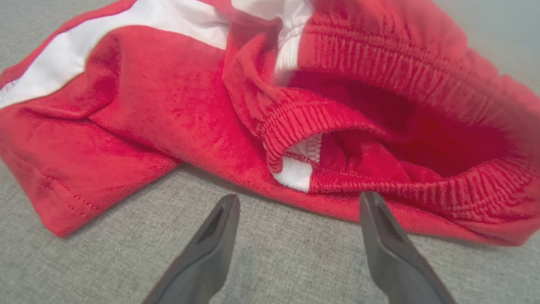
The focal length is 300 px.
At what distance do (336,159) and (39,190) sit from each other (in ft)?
0.451

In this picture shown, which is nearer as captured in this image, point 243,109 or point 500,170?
point 500,170

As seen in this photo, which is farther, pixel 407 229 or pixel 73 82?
pixel 73 82

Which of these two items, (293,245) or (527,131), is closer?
(527,131)

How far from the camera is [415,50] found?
0.095 metres

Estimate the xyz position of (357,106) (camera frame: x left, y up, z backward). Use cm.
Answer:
(-3.8, 2.0, -12.8)

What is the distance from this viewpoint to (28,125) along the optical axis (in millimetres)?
152

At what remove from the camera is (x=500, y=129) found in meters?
0.096

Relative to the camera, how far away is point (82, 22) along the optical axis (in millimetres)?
169

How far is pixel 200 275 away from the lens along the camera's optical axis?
0.246 feet

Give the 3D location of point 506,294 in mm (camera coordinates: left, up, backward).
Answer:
(-95, -58, -111)

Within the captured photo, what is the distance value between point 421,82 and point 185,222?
4.51 inches

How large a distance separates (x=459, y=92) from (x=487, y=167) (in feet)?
0.111

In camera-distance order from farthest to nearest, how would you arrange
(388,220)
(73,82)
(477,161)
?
(73,82) > (477,161) > (388,220)

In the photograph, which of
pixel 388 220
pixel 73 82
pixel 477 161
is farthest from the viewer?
pixel 73 82

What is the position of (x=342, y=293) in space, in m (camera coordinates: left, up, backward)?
(-0.029, -0.056, -0.115)

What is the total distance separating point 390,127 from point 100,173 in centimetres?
13.4

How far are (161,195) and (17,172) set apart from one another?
0.068m

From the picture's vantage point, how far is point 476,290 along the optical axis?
0.113 metres

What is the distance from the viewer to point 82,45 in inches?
6.33

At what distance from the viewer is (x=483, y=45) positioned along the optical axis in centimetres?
25.9

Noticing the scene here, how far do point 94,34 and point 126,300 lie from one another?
129 millimetres

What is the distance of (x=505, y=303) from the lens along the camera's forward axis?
109 millimetres
